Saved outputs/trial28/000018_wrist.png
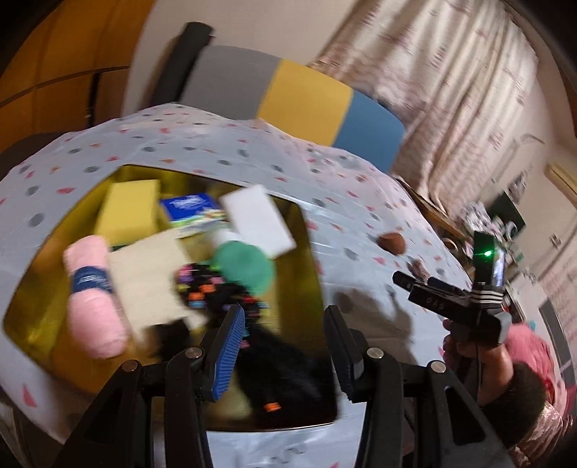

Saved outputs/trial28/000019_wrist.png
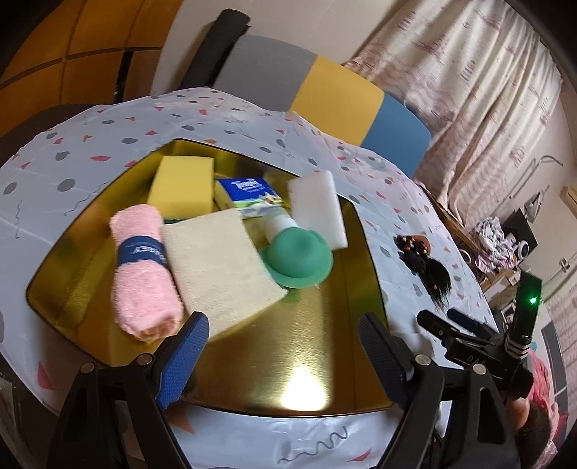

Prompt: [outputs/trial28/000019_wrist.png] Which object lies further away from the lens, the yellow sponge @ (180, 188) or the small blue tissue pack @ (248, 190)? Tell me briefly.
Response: The small blue tissue pack, it's more distant.

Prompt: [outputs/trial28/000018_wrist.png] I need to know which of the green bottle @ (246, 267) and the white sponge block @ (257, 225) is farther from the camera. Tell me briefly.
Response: The white sponge block is the farther one.

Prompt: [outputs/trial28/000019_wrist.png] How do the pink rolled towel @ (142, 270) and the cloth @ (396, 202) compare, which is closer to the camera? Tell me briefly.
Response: Looks like the pink rolled towel.

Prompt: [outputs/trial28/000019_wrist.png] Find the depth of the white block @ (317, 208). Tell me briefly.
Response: I'd say 25.2 centimeters.

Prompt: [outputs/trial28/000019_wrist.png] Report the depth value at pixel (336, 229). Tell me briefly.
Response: Around 24.2 centimeters.

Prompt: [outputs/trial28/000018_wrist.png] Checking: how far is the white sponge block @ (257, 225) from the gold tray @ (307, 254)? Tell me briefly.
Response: 6.7 centimeters

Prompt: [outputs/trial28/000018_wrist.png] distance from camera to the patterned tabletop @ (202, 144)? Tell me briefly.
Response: 47.3 centimeters, roughly.

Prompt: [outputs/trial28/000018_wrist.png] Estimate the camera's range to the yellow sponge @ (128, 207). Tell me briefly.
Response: Approximately 21.0 centimeters.

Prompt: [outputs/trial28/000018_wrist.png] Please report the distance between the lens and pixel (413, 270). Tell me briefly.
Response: That's 45.8 centimeters.

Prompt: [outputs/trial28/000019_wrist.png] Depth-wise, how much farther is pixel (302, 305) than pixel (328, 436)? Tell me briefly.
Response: Pixel (302, 305) sits 8.2 centimeters further back.

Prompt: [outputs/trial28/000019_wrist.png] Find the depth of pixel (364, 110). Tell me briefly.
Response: It's 84.5 centimeters away.

